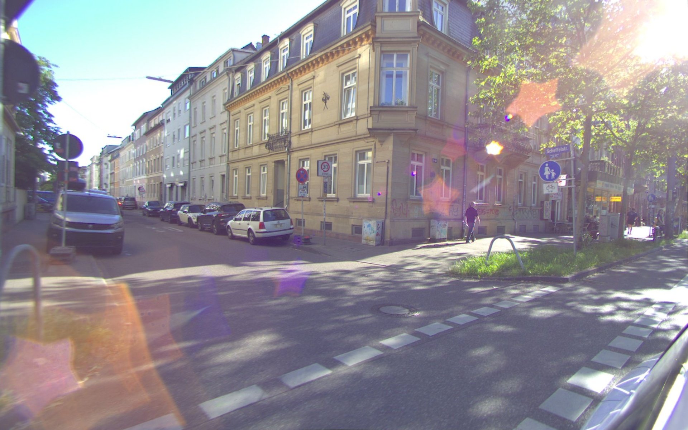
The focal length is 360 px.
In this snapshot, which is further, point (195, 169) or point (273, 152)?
point (195, 169)

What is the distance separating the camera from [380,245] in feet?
44.0

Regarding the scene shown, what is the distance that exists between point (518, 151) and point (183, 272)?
1664cm

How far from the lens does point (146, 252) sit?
1106 centimetres

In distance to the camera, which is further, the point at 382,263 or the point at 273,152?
the point at 273,152

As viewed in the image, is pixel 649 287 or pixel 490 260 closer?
pixel 649 287

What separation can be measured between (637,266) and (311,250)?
32.4 ft

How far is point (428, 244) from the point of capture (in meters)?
13.8

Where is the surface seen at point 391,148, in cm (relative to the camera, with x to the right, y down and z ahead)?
(200, -233, 1379)

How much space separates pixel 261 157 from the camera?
22.7 meters

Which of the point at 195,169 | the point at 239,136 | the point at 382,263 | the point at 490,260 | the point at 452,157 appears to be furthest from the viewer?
the point at 195,169

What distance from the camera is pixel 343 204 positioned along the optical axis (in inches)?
634

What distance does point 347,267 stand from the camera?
918 centimetres

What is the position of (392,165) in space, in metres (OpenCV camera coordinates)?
(2.06, -1.67, 13.70)

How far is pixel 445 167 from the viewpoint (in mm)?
16277

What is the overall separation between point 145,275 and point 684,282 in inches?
461

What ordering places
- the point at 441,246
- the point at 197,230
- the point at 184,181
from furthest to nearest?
the point at 184,181 → the point at 197,230 → the point at 441,246

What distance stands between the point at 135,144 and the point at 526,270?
2702 inches

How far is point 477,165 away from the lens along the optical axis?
57.0 feet

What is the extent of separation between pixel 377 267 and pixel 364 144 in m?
6.90

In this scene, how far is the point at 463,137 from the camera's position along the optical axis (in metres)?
16.8

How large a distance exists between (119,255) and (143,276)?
3480 millimetres

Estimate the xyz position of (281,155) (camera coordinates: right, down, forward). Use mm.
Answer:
(-3358, -3080, 20511)
